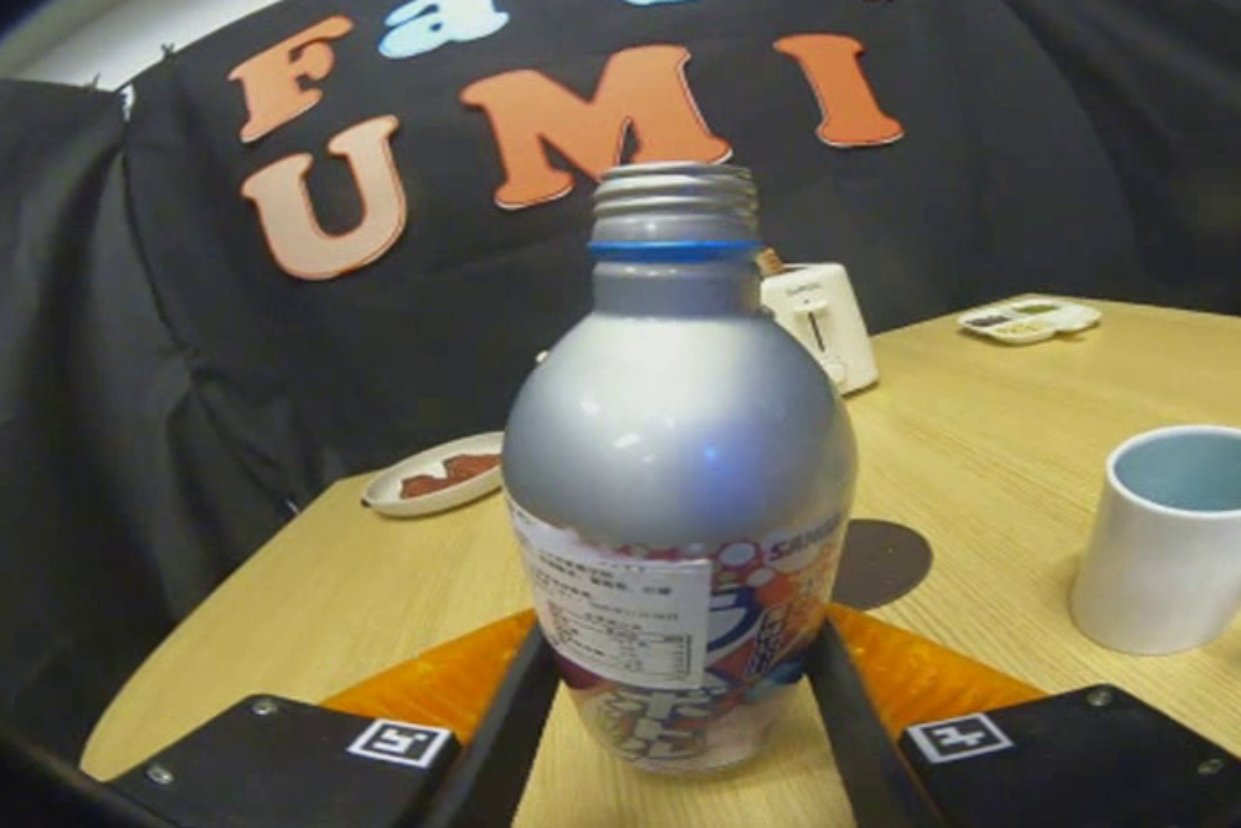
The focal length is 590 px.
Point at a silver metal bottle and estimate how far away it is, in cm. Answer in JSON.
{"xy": [677, 432], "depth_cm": 8.5}
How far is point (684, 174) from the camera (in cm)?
8.5
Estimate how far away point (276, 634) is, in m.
0.356
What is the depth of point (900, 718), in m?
0.081
